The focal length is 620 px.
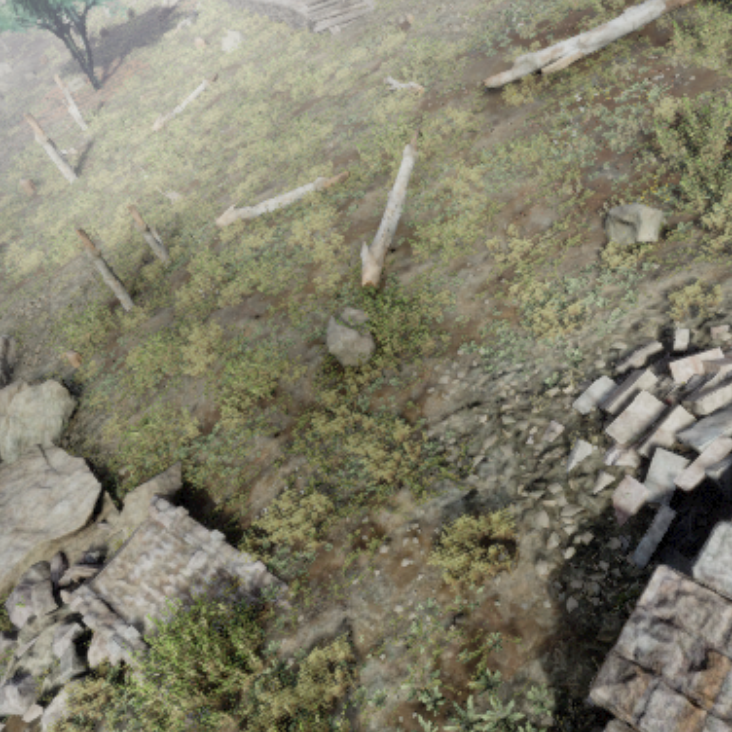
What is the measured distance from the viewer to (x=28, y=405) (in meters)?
13.9

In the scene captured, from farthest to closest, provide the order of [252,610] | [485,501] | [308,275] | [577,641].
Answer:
[308,275] → [252,610] → [485,501] → [577,641]

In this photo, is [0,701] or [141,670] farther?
[0,701]

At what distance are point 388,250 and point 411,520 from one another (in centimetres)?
647

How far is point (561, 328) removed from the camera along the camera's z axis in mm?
9612

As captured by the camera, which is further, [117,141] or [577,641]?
[117,141]

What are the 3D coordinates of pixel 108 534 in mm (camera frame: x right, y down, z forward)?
(-4511, 2962, 11148)

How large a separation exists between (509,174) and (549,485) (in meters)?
7.65

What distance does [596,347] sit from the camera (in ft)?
30.0

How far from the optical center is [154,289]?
1680 cm

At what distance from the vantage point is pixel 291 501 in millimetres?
9660

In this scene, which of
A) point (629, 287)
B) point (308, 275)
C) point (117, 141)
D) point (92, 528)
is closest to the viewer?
point (629, 287)

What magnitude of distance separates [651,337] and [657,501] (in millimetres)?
2991

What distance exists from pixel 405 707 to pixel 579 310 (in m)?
6.22

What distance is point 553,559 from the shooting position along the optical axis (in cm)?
694

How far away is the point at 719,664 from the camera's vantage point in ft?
15.6

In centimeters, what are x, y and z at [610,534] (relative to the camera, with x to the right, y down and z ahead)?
(271, 186, 679)

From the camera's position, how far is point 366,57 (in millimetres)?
21654

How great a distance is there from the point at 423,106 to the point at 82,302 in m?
11.1

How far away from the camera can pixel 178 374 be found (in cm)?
1354

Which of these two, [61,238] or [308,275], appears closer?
[308,275]

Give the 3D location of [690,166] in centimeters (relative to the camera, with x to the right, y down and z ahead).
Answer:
(562, -345, 1056)

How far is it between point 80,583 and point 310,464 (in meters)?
4.32
